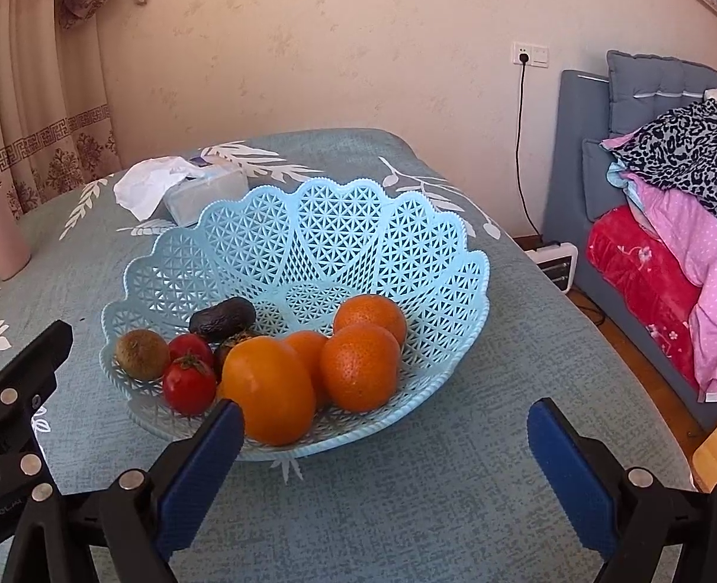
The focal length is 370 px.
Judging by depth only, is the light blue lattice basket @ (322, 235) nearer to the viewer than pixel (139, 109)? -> yep
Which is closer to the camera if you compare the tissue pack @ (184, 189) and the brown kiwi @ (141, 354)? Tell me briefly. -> The brown kiwi is nearer.
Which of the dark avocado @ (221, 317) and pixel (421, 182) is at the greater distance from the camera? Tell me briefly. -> Probably pixel (421, 182).
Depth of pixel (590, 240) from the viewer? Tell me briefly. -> Maybe 119.6 cm.
